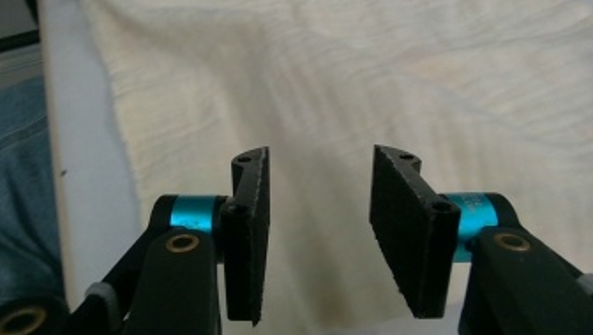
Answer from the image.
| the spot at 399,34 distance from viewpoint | 22.3 cm |
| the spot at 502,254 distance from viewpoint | 6.6 cm |
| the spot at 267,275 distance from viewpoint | 14.7 cm |
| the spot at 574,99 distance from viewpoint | 18.9 cm |
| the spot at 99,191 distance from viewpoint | 17.3 cm |
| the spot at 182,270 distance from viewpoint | 6.1 cm |
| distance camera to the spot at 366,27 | 22.8 cm |
